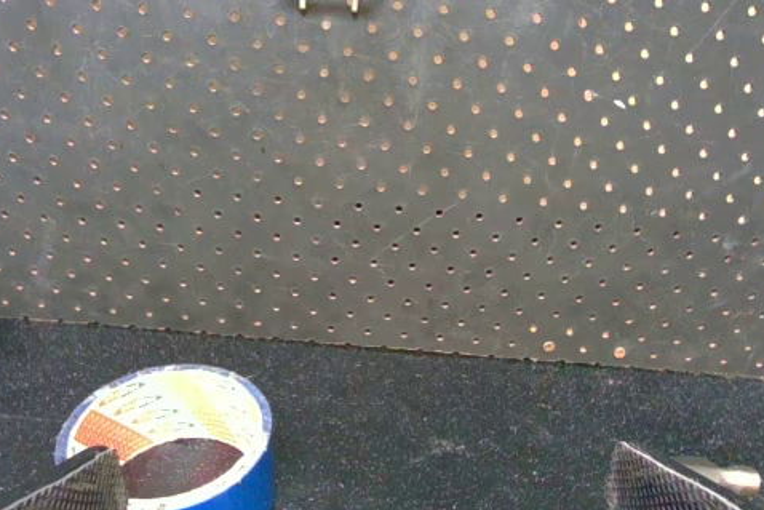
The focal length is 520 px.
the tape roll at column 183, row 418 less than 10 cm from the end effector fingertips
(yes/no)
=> no
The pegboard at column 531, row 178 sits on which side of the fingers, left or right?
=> right
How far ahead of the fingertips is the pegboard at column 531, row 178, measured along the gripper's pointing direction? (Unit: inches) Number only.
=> 9.7
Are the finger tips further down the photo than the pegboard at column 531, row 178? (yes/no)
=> yes
